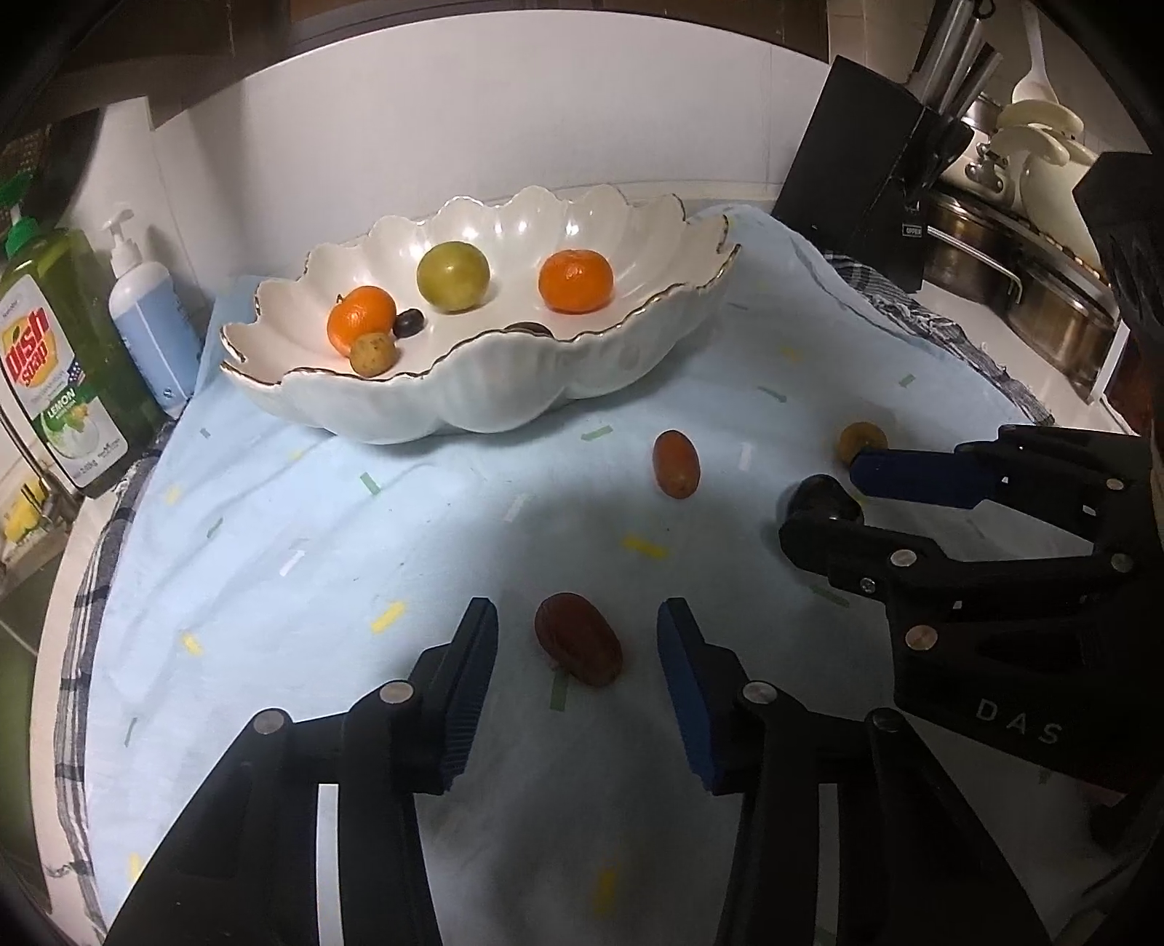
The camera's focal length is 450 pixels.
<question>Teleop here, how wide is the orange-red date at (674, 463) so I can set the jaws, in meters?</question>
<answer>0.019 m.</answer>
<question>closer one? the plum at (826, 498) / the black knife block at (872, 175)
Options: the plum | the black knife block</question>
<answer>the plum</answer>
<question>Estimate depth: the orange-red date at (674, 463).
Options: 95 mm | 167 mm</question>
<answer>167 mm</answer>
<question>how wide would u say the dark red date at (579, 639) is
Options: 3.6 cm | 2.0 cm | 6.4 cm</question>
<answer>2.0 cm</answer>
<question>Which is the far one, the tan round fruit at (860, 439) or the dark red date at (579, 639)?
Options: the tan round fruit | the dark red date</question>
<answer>the tan round fruit</answer>
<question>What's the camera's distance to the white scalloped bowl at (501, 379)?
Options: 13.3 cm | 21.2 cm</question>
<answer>13.3 cm</answer>
